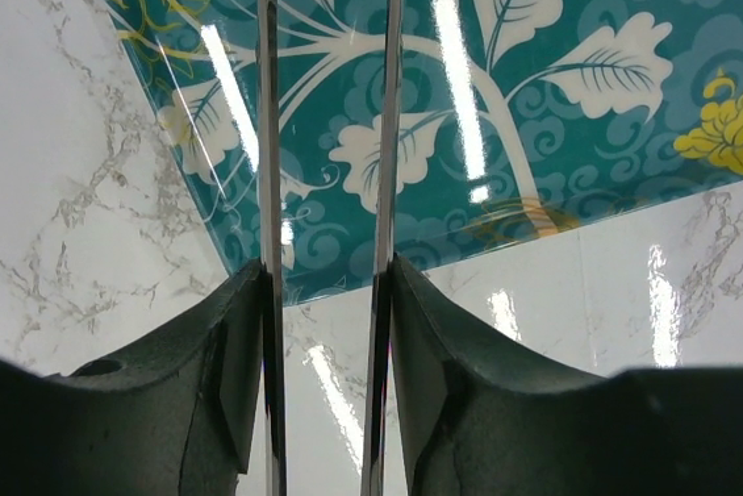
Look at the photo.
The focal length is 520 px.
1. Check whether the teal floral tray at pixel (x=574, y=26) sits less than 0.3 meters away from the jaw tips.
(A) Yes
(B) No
(A) Yes
